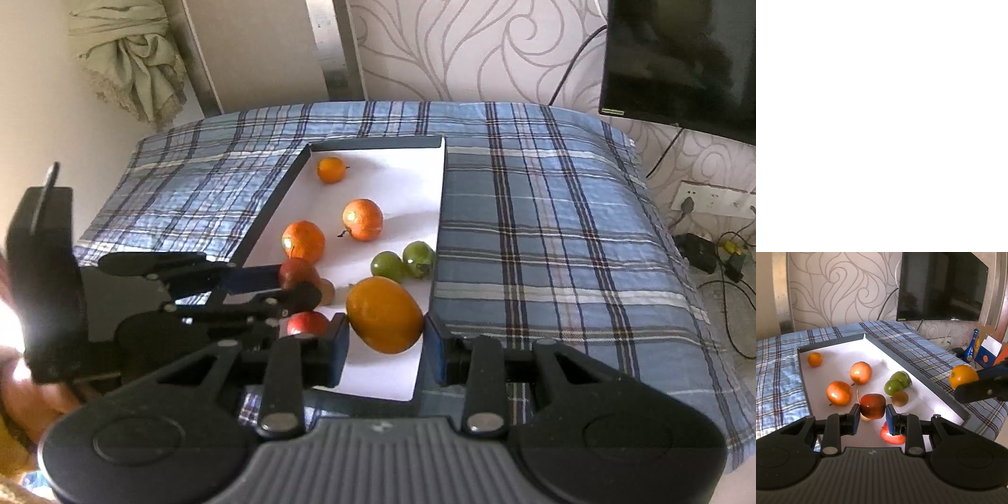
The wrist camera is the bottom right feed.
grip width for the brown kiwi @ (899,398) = 27 mm
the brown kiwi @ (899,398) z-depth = 212 mm
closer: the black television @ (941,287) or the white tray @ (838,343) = The white tray
